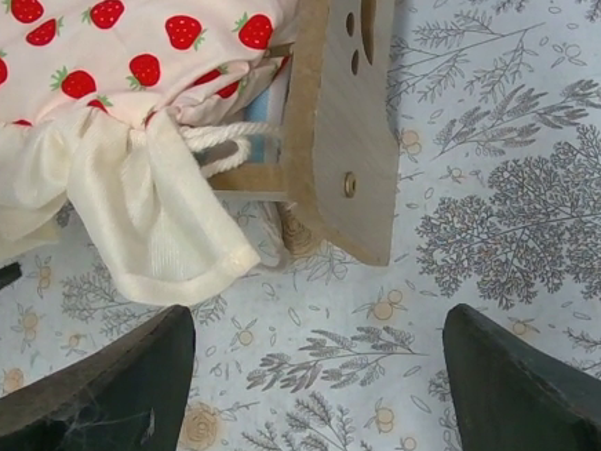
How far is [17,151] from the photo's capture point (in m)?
0.290

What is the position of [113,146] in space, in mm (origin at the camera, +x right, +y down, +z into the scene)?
(-81, -34, 265)

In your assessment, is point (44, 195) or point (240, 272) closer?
point (240, 272)

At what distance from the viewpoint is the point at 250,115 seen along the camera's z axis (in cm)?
28.5

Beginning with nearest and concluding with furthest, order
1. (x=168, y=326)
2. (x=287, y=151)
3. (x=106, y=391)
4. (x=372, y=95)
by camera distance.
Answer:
(x=106, y=391) → (x=168, y=326) → (x=287, y=151) → (x=372, y=95)

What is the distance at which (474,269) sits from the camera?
337 mm

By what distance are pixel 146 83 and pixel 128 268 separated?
8.9 cm

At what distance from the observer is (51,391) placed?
0.299ft

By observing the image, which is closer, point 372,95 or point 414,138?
point 372,95

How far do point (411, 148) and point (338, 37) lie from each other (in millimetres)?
137

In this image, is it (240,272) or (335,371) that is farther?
(335,371)

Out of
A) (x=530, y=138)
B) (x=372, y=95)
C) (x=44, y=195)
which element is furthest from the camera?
(x=530, y=138)

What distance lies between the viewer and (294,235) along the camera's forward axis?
1.248 feet

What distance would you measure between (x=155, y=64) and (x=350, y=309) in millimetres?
177

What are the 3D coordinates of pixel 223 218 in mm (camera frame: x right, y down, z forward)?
(-30, -3, 236)

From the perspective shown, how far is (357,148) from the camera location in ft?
0.922

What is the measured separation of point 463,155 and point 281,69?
131mm

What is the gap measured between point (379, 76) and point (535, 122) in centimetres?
10.2

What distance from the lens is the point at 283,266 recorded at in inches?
14.86

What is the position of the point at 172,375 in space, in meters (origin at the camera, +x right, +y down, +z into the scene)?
(-0.027, 0.032, 0.128)

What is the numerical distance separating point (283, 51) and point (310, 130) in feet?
0.224

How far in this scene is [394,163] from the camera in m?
0.356

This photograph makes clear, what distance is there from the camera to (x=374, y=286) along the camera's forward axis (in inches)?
13.99
